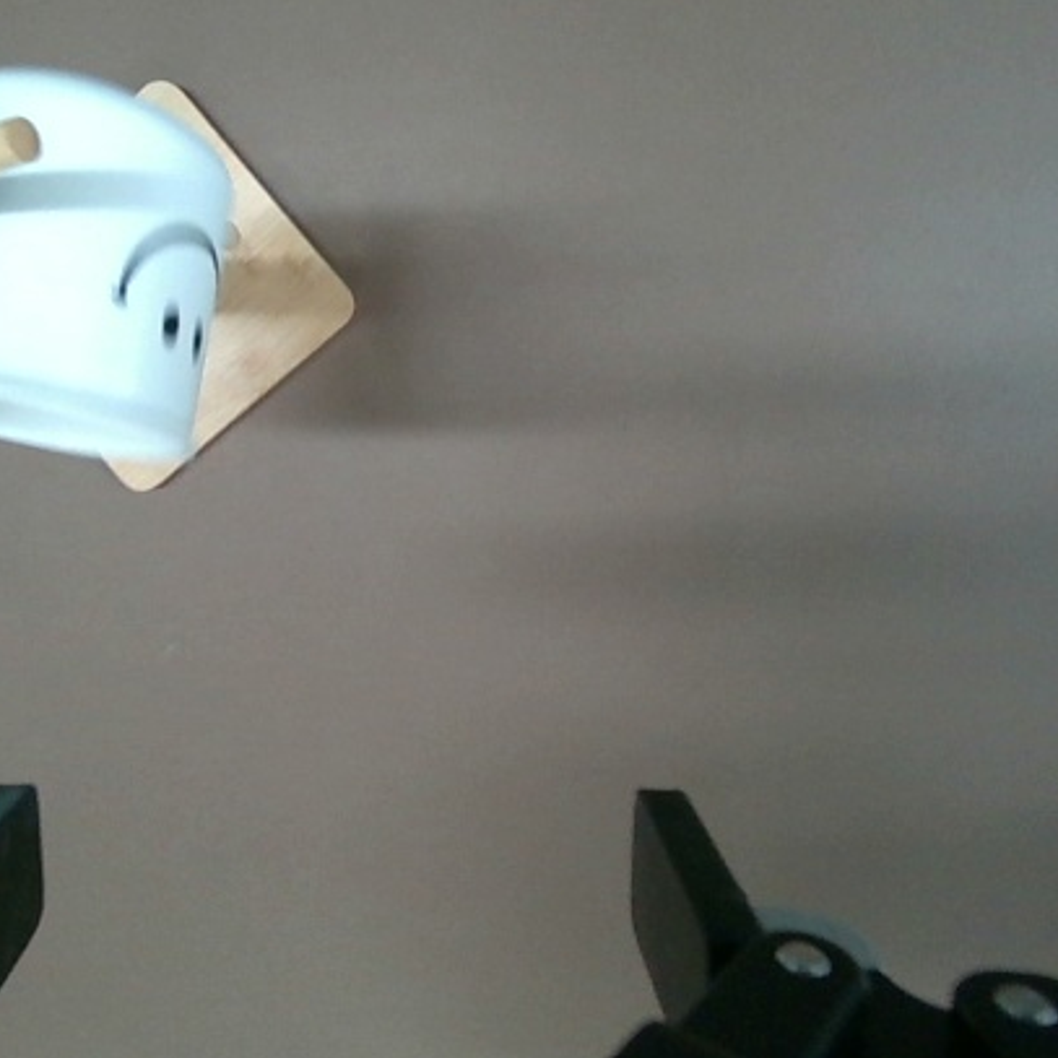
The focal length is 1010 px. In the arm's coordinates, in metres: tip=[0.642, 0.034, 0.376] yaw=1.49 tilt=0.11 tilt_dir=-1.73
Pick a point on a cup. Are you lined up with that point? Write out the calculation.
Cup: at (42, 269)
Going straight down, the gripper lands at: (457, 522)
Offset right in the image ≈ -0.083 m
Offset up in the image ≈ 0.104 m
Image right, in the arm's axes = (cos(yaw), sin(yaw)) = (cos(1.49), sin(1.49)) = (0.081, 0.997)
Image up, in the arm's axes = (-sin(yaw), cos(yaw)) = (-0.997, 0.081)
Move = offset right * image right + offset up * image up = -0.083 * (0.081, 0.997) + 0.104 * (-0.997, 0.081) = (-0.110, -0.074) m
Goal = tip + move = (0.642, 0.034) + (-0.110, -0.074) = (0.532, -0.040) m
Distance to move = sqrt((-0.110)^2 + (-0.074)^2) = 0.133 m
Lined up (within 0.02 m)? 0.133 >= 0.02, so no
